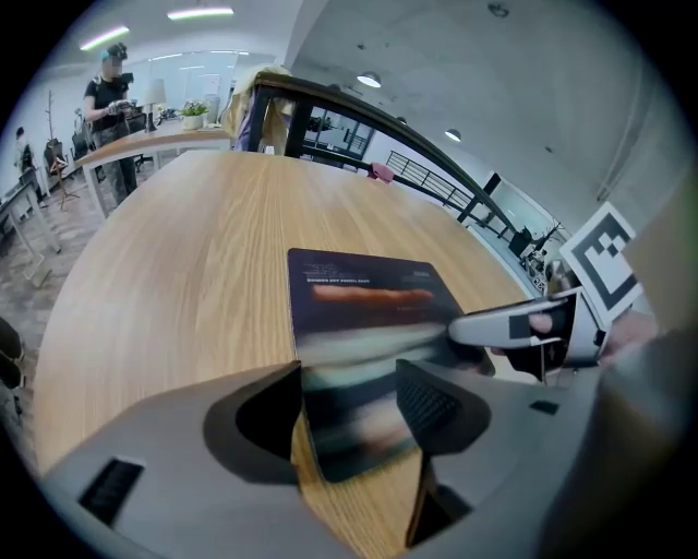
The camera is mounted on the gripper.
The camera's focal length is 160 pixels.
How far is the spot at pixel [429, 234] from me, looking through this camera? Around 15.2 inches
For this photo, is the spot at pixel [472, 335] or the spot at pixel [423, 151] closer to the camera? The spot at pixel [472, 335]
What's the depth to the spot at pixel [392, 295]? Around 7.0 inches
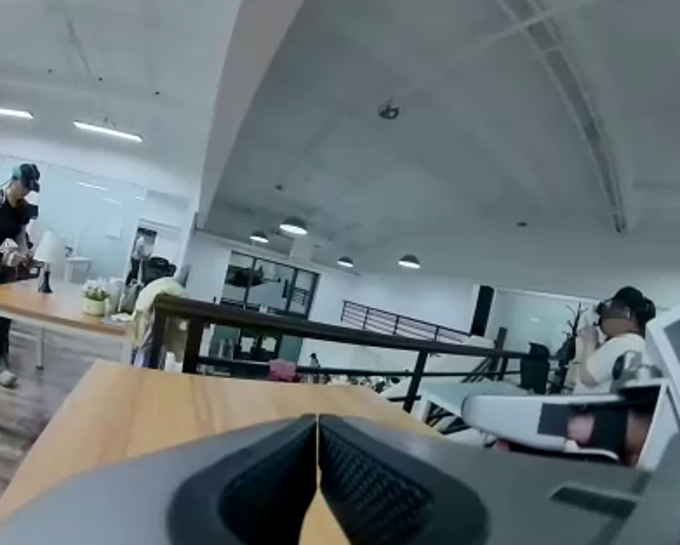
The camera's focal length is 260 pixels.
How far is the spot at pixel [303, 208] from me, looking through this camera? Around 243.5 inches
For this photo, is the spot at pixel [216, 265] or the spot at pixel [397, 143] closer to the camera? The spot at pixel [397, 143]
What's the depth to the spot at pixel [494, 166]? Around 136.8 inches
